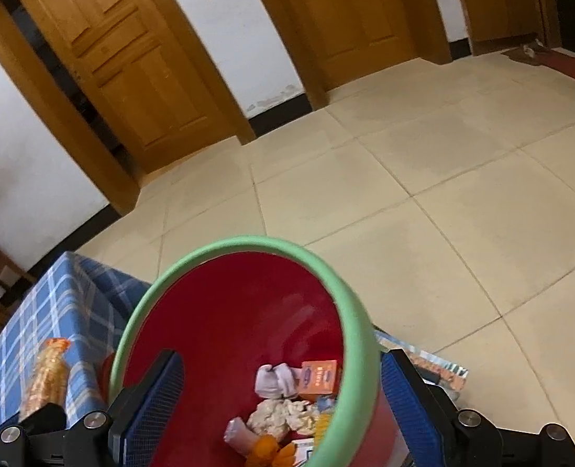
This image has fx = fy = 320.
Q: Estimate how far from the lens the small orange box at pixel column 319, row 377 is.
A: 37.0 cm.
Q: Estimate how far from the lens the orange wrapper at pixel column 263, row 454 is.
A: 31.8 cm.
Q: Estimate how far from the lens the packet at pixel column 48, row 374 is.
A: 14.7 cm.
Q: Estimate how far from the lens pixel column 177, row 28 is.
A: 136.0 cm.
